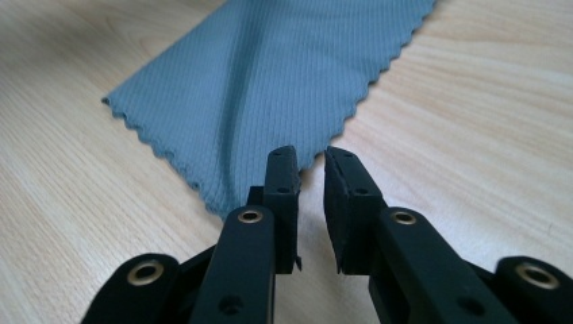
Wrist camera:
(1) How far away does the grey cloth at pixel (270, 74) sit from the point where this was shot?
Solution: Approx. 17.0 cm
(2) How far away does the surface at (554, 263) sit from the point where this was shot?
Solution: Approx. 10.5 cm
(3) How far away does the surface at (357, 115) sit from the point where this was shot?
Solution: Approx. 14.9 cm
(4) How far away does the surface at (485, 14) sit from the point where this was shot?
Solution: Approx. 18.5 cm
